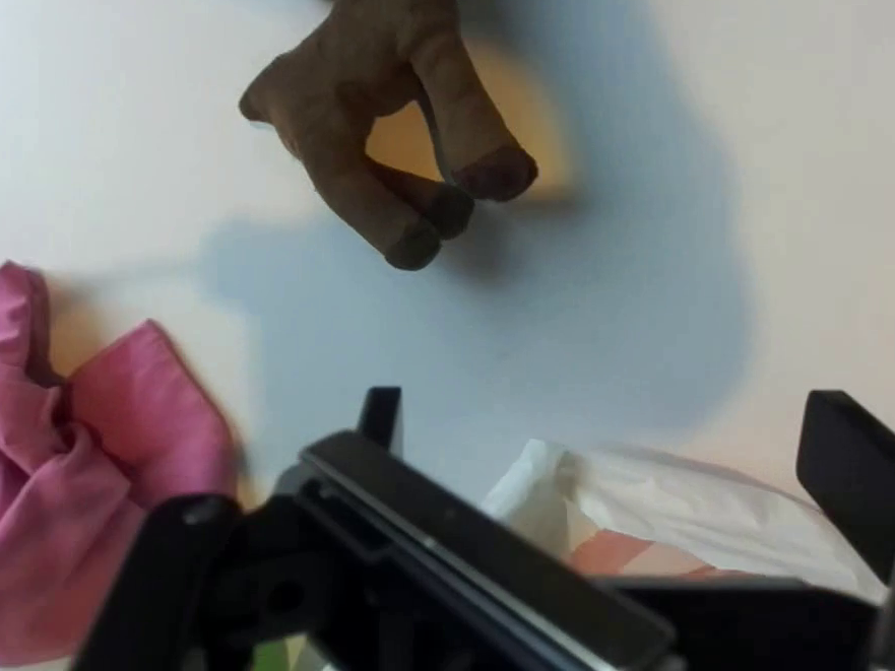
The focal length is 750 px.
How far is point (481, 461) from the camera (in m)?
0.391
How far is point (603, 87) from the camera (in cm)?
37.8
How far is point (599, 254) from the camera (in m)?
0.384
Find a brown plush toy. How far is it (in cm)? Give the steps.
Position in the image: (382, 58)
Endpoints: (278, 135), (466, 52)
Size in the image = √((466 - 278)² + (135 - 52)²) = 206 px
Real size ≈ 9.2 cm
Depth = focal length × real size / size in the image = 750 × 9.2 / 206 = 33.5 cm
